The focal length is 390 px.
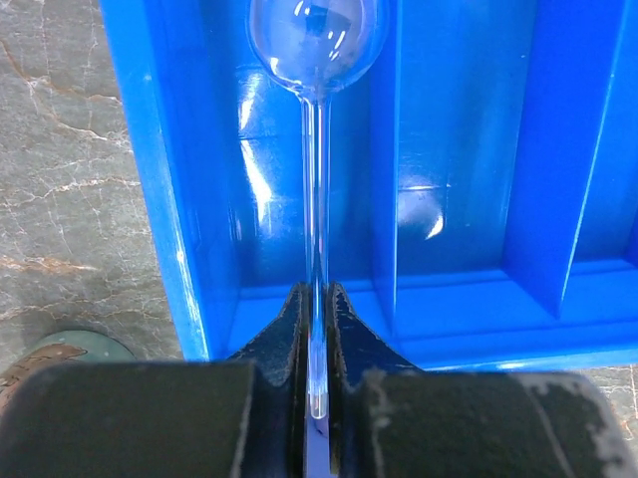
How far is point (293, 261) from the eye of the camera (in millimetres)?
231

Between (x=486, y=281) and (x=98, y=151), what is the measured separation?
230 mm

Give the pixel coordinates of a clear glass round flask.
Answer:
(317, 41)

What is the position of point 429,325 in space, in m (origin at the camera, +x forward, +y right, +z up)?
(0.196, 0.052, -0.042)

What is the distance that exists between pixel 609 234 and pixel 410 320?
5.71 inches

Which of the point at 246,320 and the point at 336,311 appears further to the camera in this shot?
the point at 246,320

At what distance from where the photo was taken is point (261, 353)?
0.081m

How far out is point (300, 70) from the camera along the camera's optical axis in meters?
0.112

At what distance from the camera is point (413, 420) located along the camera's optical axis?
0.103 feet

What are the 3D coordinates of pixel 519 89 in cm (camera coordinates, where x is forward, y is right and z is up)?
(20.4, 10.3, 8.0)

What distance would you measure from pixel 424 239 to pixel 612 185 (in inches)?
4.54

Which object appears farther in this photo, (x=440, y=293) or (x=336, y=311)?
(x=440, y=293)

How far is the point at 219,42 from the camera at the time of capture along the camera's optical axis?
0.185 m

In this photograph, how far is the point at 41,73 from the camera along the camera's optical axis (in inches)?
7.48

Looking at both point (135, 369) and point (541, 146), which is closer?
point (135, 369)

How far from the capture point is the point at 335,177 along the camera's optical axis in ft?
0.700

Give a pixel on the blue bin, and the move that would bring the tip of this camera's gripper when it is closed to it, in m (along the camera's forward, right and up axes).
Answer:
(469, 149), offset (0.065, 0.081, 0.068)

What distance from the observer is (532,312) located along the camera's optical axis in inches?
7.84

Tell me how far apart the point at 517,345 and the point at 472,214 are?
3.18 inches
